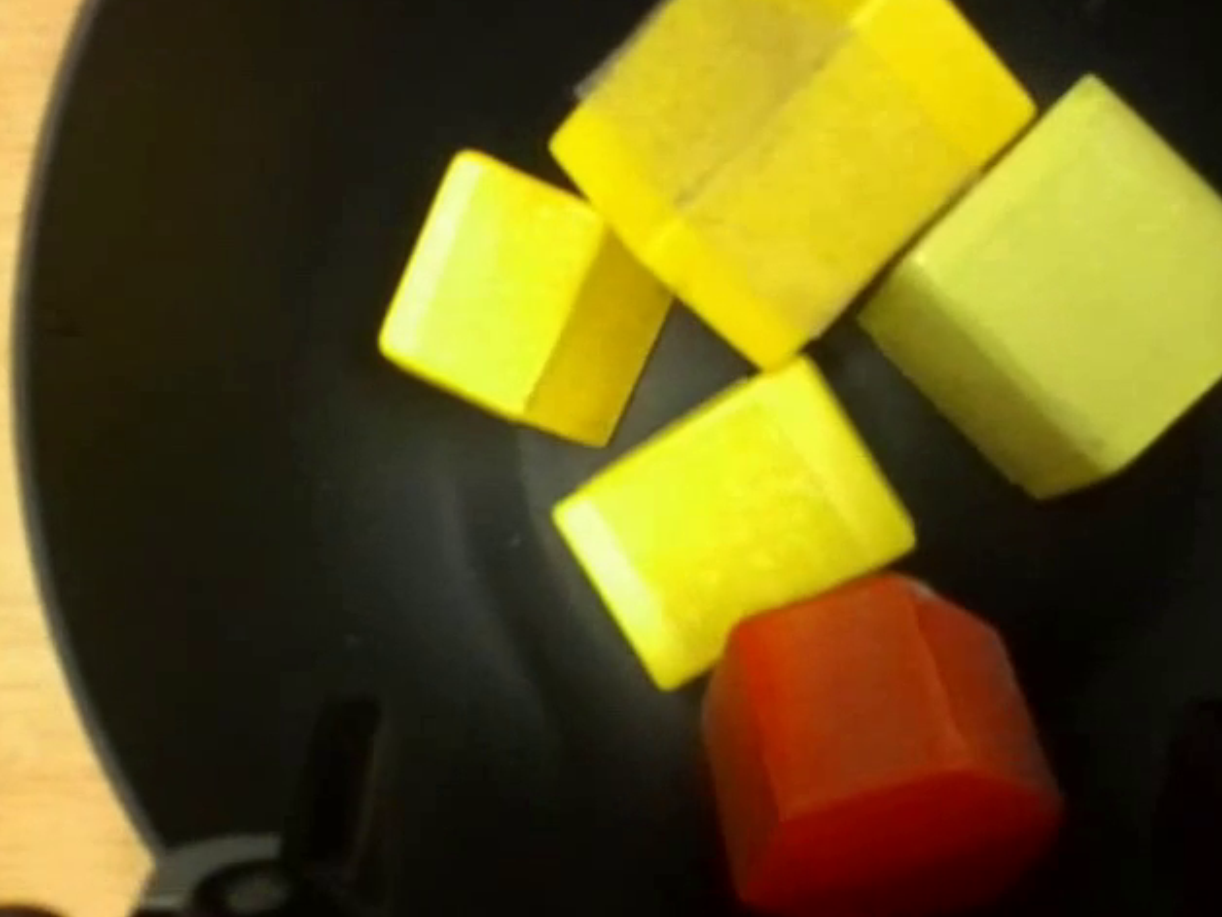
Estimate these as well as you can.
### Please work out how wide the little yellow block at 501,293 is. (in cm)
3 cm

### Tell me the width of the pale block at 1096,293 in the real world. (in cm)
4 cm

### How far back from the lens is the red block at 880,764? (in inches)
6 in

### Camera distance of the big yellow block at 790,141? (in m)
0.16 m

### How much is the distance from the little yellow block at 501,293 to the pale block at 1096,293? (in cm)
7 cm

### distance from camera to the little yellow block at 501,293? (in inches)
7 in

